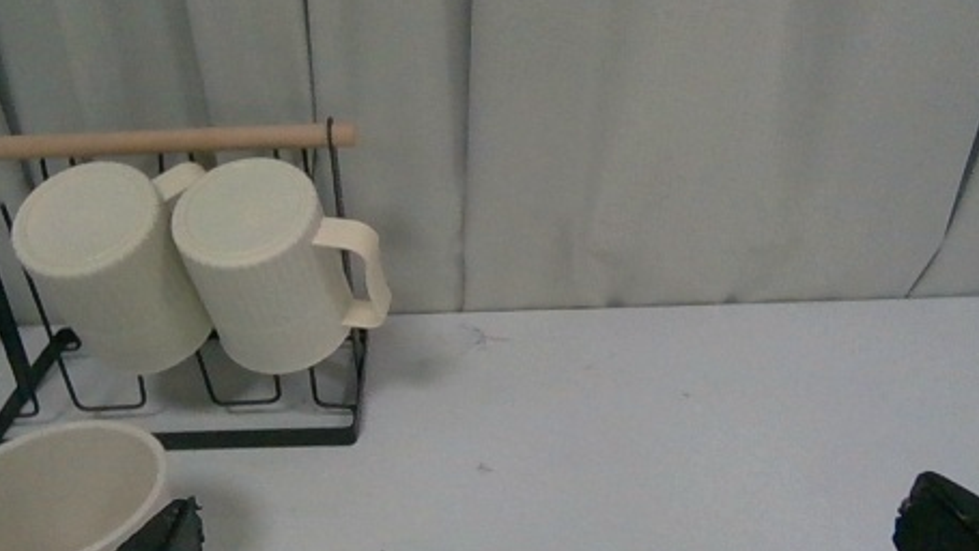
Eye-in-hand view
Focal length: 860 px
the cup approach-axis distance ahead of gripper (centimetres) ... 23
the cup vertical offset from gripper line, tool frame (centimetres) ... 21 down
TCP lateral offset to the cup (centimetres) ... 20 to the left
